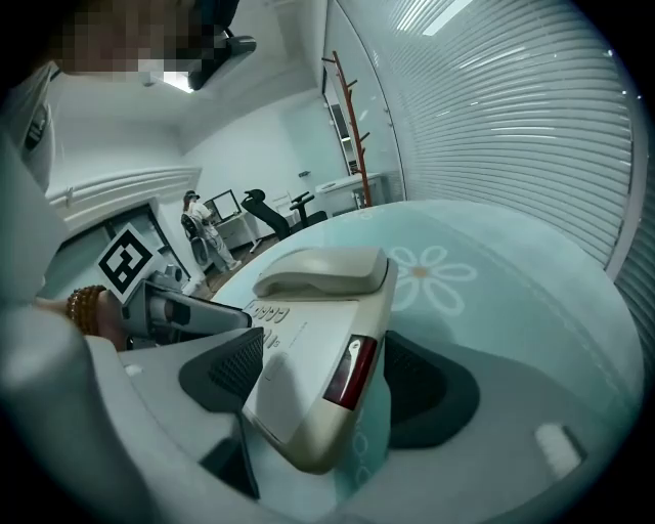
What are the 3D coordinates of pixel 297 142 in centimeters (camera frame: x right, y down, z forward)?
(-49.7, -203.6, 231.9)

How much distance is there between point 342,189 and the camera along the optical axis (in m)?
1.234

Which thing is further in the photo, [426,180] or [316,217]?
[316,217]

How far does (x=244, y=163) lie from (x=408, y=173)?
9.540 ft

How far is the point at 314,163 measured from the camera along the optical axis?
250.1cm

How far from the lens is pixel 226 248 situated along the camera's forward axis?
2.520 meters

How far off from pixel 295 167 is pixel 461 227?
289.0 centimetres

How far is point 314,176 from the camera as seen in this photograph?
8.591ft

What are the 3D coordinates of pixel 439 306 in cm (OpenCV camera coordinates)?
(13.7, 5.8, 15.7)

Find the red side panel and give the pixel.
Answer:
(348, 374)

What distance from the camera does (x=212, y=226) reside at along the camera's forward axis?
91.39 inches

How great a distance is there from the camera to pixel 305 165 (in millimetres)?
2518

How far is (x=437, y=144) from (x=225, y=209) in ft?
10.035

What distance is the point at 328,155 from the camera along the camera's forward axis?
95.87 inches

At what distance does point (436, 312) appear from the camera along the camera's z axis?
153mm

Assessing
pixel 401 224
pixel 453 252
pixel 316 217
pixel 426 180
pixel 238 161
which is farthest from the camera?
pixel 238 161

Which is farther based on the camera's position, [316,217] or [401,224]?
[316,217]

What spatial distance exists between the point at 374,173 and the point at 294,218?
1791 mm
